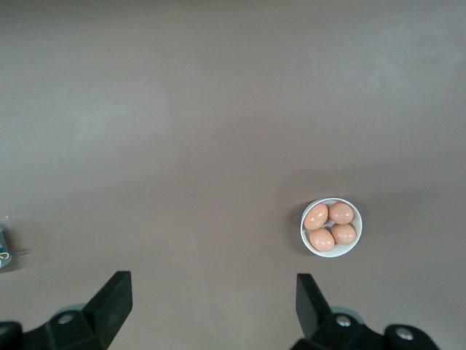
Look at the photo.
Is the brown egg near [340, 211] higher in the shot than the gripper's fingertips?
yes
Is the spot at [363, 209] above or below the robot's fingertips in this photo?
above
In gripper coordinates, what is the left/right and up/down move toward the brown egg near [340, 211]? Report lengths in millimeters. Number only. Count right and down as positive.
+214, +50
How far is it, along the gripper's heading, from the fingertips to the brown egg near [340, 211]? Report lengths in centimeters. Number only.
36.2
